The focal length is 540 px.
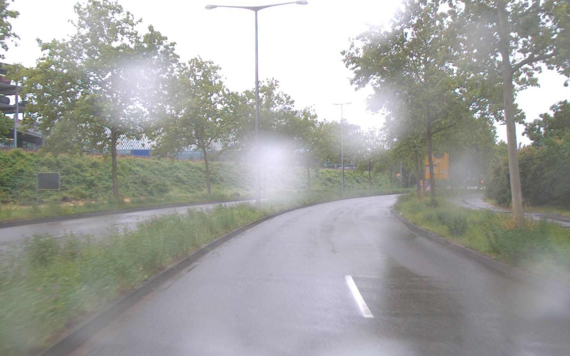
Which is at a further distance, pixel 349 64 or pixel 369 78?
pixel 369 78

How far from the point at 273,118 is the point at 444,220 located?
1792 inches

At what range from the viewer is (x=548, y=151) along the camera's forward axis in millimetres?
28992

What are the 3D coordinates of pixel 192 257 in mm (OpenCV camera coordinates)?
(-1787, 1471, 10496)

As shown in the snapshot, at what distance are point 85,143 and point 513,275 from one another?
955 inches

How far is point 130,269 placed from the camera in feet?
22.5

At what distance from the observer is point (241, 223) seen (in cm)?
1823

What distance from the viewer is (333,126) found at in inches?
3039

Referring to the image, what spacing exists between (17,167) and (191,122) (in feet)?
79.6

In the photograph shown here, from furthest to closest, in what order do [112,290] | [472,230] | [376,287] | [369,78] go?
[369,78]
[472,230]
[376,287]
[112,290]

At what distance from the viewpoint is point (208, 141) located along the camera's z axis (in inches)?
2040

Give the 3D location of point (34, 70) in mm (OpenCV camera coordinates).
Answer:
(-12501, -5124, 27159)

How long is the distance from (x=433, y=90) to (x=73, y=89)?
21499 mm

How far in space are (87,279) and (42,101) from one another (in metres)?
24.7

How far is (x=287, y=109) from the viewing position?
61581 millimetres

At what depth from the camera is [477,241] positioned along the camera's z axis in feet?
43.5

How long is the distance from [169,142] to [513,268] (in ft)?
122

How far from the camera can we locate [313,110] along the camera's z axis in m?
77.6

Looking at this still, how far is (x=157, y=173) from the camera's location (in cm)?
7674

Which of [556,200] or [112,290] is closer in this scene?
[112,290]

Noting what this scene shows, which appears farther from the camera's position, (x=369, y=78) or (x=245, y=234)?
(x=369, y=78)

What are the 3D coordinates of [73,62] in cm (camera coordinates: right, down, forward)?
(-1124, -586, 2887)

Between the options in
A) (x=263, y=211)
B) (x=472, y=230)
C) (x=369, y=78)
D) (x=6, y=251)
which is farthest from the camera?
(x=369, y=78)
